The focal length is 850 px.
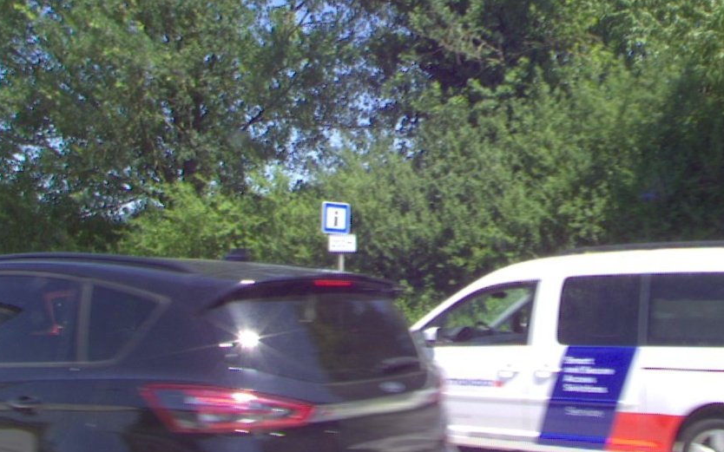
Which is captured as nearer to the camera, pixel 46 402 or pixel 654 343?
pixel 46 402

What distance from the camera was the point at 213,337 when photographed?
3.43 metres

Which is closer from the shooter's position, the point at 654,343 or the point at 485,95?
the point at 654,343

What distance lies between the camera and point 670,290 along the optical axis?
20.6 feet

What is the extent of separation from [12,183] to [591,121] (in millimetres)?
19747

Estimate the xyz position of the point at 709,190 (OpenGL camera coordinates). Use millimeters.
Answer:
(5419, 541, -12936)

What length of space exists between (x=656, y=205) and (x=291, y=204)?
7086mm

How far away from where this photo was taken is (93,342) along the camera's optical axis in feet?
12.0

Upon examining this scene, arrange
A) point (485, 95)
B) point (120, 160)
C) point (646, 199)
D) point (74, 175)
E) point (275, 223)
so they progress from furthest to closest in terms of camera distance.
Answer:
point (74, 175) > point (120, 160) > point (275, 223) > point (485, 95) > point (646, 199)

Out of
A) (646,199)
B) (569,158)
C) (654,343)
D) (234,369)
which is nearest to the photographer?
(234,369)

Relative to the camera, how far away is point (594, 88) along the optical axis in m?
17.8

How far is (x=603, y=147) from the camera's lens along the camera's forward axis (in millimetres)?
15200

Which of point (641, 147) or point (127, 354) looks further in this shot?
point (641, 147)

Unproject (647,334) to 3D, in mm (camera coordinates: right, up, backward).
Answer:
(2103, -765, -6097)

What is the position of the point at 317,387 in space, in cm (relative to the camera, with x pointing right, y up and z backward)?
(-17, -63, -342)

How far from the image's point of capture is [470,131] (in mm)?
16088

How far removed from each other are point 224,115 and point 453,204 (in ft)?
36.7

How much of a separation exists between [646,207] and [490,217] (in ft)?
9.15

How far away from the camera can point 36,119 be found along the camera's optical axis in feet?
71.1

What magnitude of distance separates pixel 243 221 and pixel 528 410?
12.5 metres

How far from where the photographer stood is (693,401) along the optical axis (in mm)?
5922

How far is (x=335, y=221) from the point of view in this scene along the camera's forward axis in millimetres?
12421

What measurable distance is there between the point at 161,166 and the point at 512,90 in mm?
9847
